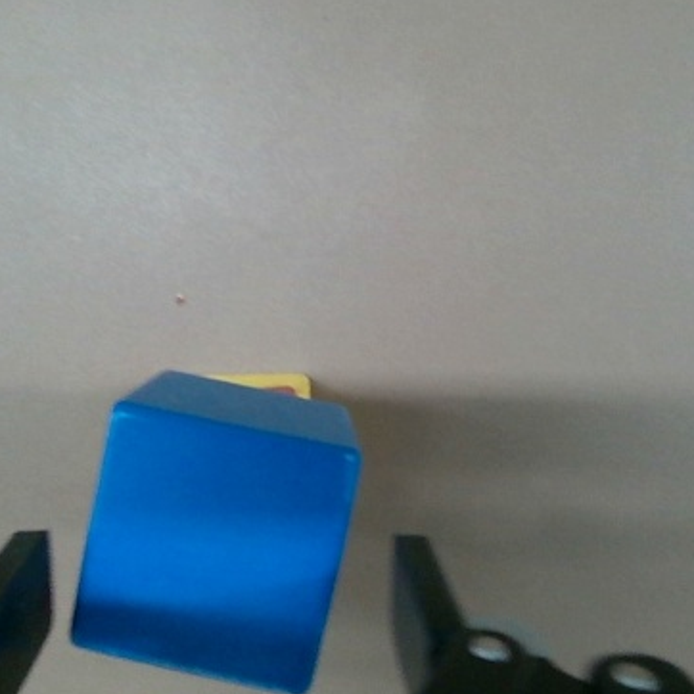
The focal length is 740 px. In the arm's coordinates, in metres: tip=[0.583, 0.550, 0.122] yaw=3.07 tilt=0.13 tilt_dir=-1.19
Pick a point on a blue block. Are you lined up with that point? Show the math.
Blue block: at (217, 555)
Spot straight below the gripper: (228, 568)
Error right in the image ≈ -0.001 m
Error up in the image ≈ 0.008 m
Image right, in the arm's axes = (cos(yaw), sin(yaw)) = (cos(3.07), sin(3.07)) = (-0.997, 0.072)
Image up, in the arm's axes = (-sin(yaw), cos(yaw)) = (-0.072, -0.997)
Move = error right × image right + error up × image up = -0.001 × (-0.997, 0.072) + 0.008 × (-0.072, -0.997) = (0.000, -0.008) m
Target = tip + move = (0.583, 0.550) + (0.000, -0.008) = (0.583, 0.542) m
Length of the move = √(0.000² + (-0.008)²) = 0.008 m
Lined up (within 0.02 m)? 0.008 < 0.02, so yes
